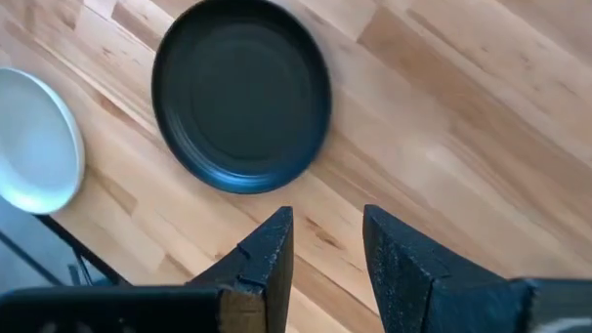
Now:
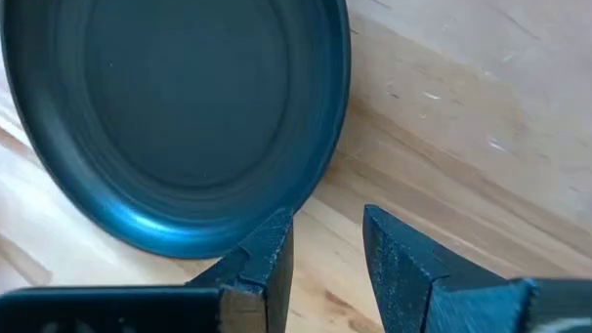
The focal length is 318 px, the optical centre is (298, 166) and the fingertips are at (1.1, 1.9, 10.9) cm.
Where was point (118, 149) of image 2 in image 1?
[202, 132]
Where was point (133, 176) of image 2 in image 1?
[209, 147]
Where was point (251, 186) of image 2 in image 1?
[274, 160]
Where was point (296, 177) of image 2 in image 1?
[299, 158]
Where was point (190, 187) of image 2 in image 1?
[241, 157]
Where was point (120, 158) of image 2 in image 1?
[202, 137]
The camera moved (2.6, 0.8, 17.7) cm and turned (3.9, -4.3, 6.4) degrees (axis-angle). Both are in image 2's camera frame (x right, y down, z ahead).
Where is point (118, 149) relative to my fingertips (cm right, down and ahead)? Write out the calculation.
Match in image 1: (202, 132)
Lens distortion: small
Without the rotation = (202, 132) rotated by (-3.9, 4.3, -6.4) degrees = (226, 164)
Shift in x = 226 - 118 = 108 px
Pixels from centre = 226 - 298 = -72 px
Depth = (focal length * move right - pixels from centre * move ahead) / shift = (318 * 2.6 - (-72) * 17.7) / 108 = (826.8 - (-1274.4)) / 108 = 2101.2 / 108 = 19.5 cm
Right of the camera = (x - centre x) * depth / focal length = (118 - 298) * 19.5 / 318 = -11.0 cm
Down from the camera = (y - centre y) * depth / focal length = (149 - 166) * 19.5 / 318 = -1.0 cm
Offset = (right, down, depth) - fingertips = (-11.0, -1.0, 19.5) - (1.1, 1.9, 10.9) = (-12.1, -2.9, 8.6) cm
Between the fingers? no
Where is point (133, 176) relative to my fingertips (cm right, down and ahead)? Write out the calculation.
Match in image 1: (209, 147)
Lens distortion: small
Without the rotation = (209, 147) rotated by (-3.9, 4.3, -6.4) degrees = (234, 177)
Shift in x = 234 - 133 = 101 px
Pixels from centre = 234 - 298 = -64 px
Depth = (focal length * move right - pixels from centre * move ahead) / shift = (318 * 2.6 - (-64) * 17.7) / 101 = (826.8 - (-1132.8)) / 101 = 1959.6 / 101 = 19.4 cm
Right of the camera = (x - centre x) * depth / focal length = (133 - 298) * 19.4 / 318 = -10.1 cm
Down from the camera = (y - centre y) * depth / focal length = (176 - 166) * 19.4 / 318 = 0.6 cm
Offset = (right, down, depth) - fingertips = (-10.1, 0.6, 19.4) - (1.1, 1.9, 10.9) = (-11.2, -1.3, 8.5) cm
Between the fingers? no
